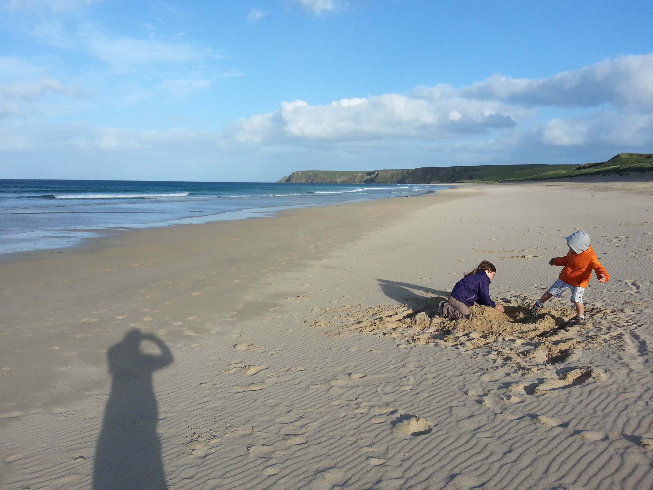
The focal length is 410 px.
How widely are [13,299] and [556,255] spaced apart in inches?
464

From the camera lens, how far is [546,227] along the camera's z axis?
14.6 metres

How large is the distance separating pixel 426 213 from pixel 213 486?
21276mm

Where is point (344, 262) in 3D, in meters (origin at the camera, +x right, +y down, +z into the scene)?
(0.47, 0.46, 10.56)

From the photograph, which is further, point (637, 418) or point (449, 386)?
point (449, 386)

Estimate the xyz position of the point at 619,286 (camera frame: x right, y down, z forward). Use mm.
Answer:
(5104, 714, 7052)

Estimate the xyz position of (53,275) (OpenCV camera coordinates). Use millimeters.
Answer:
(-6159, 696, 9166)

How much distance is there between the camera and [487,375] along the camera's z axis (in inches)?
171

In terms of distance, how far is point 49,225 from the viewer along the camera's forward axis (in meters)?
18.8

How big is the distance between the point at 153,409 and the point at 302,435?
1.61 meters

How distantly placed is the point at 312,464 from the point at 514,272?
23.0 feet

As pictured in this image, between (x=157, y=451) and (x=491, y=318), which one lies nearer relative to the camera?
(x=157, y=451)

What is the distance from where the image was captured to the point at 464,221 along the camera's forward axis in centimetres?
1829

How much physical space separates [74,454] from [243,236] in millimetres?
12028

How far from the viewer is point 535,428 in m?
3.37

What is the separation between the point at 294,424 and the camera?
3.71 metres

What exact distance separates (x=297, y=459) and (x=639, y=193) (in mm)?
31110

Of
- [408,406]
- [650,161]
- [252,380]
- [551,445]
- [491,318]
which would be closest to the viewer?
[551,445]

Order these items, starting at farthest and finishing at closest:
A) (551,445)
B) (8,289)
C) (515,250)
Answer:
(515,250)
(8,289)
(551,445)

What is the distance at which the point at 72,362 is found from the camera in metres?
5.09

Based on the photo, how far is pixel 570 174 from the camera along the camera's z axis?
233 ft

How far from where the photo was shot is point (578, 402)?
3679 millimetres

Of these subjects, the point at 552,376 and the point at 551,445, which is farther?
the point at 552,376
